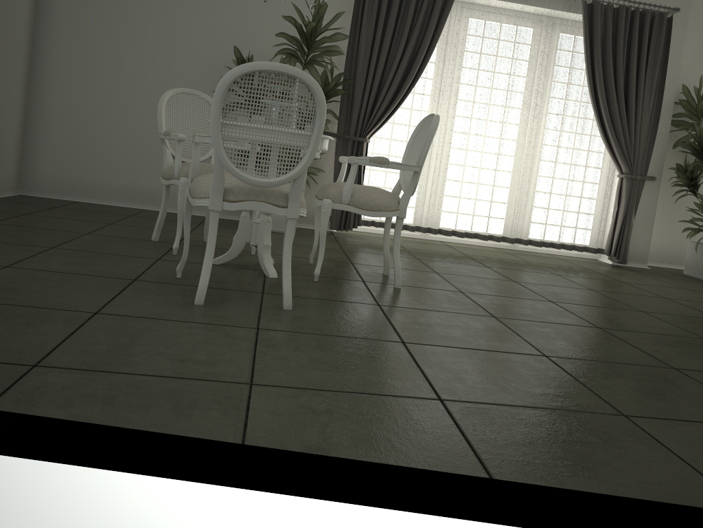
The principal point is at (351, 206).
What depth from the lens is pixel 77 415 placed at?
4.81ft

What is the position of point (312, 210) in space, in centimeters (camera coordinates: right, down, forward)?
(-39, 4, 603)

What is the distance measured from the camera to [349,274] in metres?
3.81

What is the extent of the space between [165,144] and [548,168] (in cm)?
388

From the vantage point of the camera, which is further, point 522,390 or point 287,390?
point 522,390

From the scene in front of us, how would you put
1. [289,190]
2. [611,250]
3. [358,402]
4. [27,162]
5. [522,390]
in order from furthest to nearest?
[611,250] > [27,162] > [289,190] > [522,390] > [358,402]

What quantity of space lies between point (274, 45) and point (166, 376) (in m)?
3.99

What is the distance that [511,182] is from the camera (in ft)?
20.4

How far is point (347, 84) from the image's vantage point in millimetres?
5798

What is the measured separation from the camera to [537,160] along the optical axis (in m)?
6.19

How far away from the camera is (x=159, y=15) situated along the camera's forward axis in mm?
5711

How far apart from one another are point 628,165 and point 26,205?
5.55 m

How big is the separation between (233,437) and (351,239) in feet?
13.6

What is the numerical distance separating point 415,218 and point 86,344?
4365 mm

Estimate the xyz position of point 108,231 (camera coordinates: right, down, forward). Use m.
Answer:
(-1.71, 0.17, 4.25)

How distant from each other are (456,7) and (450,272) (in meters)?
2.91

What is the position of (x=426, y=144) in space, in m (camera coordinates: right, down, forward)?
(0.44, -0.36, 3.51)

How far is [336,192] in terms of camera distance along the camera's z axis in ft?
11.3

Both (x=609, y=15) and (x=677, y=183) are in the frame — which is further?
(x=677, y=183)

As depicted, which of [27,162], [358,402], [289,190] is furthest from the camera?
[27,162]

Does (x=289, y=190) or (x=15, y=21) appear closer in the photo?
(x=289, y=190)

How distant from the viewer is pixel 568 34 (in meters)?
6.15

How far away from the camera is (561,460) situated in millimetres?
1572
